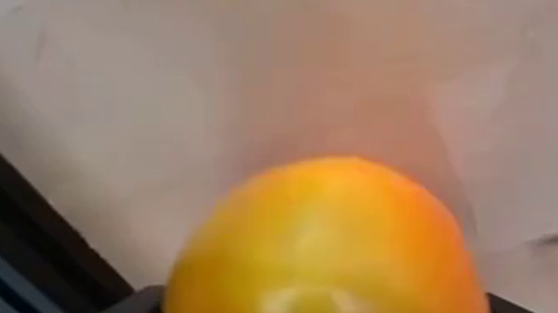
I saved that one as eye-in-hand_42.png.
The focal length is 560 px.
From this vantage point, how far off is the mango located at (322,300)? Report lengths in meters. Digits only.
0.080
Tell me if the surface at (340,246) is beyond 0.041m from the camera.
yes
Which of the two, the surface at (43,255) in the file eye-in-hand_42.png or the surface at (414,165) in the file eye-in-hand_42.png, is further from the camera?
surface at (43,255) in the file eye-in-hand_42.png
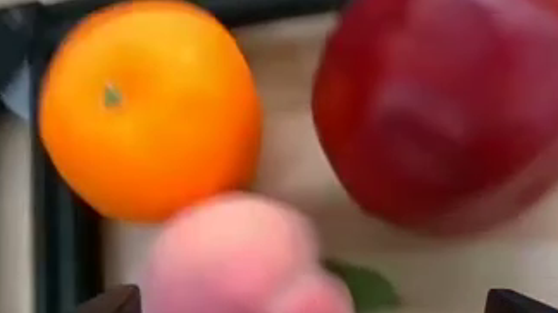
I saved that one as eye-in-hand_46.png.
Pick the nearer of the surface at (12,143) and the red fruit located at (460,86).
red fruit located at (460,86)
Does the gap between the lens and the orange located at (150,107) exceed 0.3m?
no
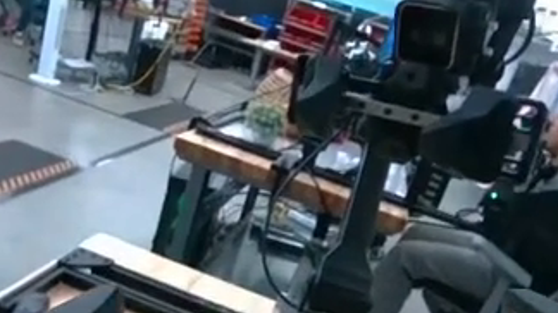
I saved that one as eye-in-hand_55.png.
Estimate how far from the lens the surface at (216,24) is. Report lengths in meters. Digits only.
5.724
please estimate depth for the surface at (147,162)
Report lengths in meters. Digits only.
4.183
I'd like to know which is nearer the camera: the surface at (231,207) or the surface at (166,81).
surface at (231,207)
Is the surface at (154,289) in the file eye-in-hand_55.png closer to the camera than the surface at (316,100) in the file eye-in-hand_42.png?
no
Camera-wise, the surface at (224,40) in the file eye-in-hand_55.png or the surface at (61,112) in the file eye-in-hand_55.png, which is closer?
surface at (61,112) in the file eye-in-hand_55.png
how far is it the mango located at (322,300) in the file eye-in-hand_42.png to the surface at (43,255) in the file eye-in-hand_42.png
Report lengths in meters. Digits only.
0.095
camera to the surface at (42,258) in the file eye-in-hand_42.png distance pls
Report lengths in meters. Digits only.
0.145
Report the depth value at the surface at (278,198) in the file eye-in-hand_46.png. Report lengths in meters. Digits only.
0.212
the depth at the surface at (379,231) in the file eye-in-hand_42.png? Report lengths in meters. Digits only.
0.086
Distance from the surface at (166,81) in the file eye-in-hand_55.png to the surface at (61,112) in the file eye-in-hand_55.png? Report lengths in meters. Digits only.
1.464
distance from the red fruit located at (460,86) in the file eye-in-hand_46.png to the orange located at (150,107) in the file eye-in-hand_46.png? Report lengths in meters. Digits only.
0.089
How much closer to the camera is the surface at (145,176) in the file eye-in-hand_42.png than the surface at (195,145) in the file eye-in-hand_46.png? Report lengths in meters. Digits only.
0.040
